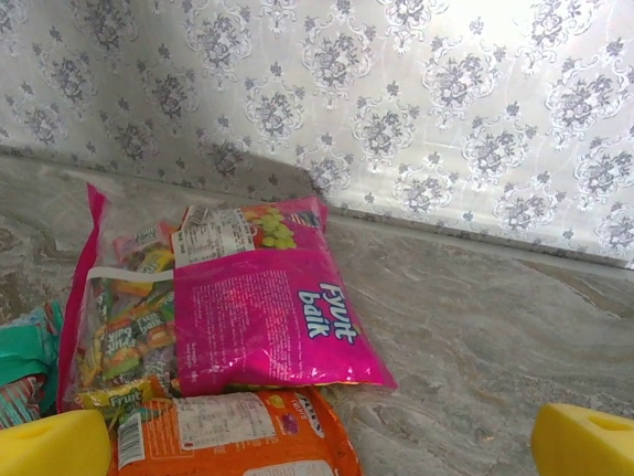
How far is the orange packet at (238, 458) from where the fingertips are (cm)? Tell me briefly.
The distance from the fingertips to the orange packet at (238, 458) is 18.8 centimetres.

